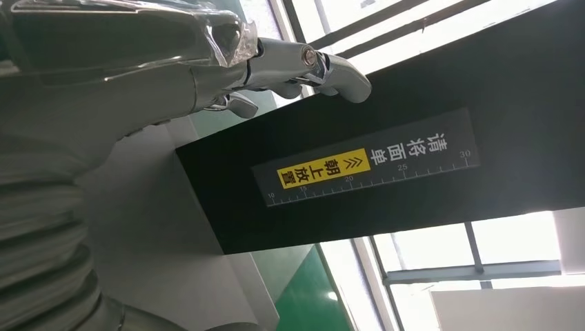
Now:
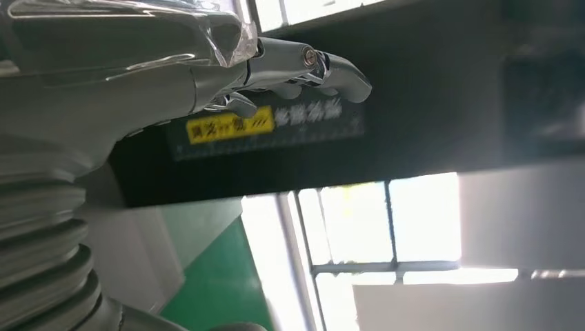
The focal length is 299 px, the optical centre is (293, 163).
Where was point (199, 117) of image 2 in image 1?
[288, 162]
